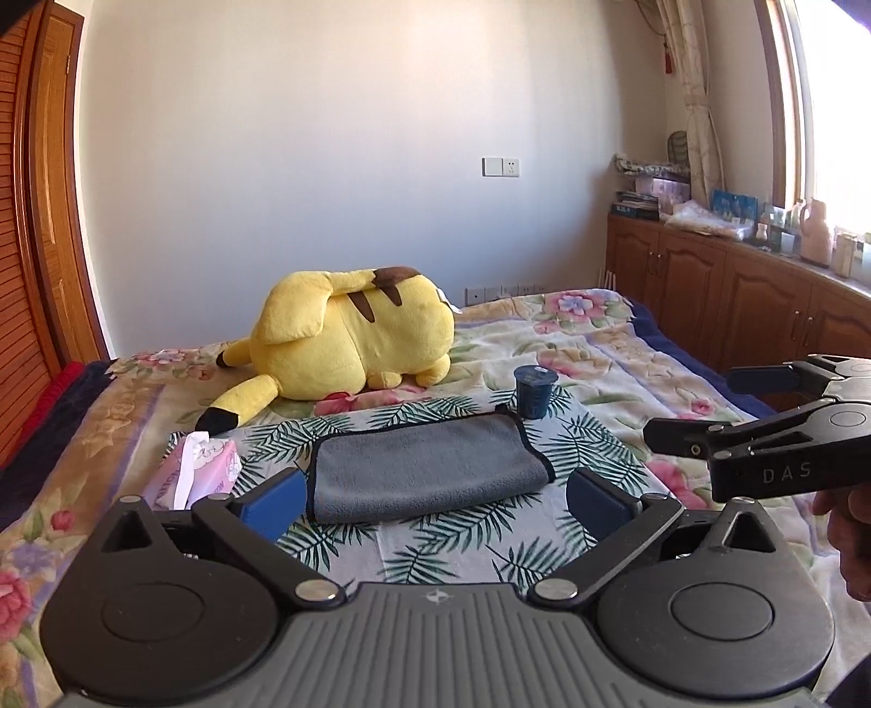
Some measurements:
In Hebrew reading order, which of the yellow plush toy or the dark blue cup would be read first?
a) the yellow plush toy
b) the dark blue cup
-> b)
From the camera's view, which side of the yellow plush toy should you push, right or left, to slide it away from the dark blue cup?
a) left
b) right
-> b)
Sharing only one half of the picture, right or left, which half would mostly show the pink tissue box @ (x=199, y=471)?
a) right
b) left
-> b)
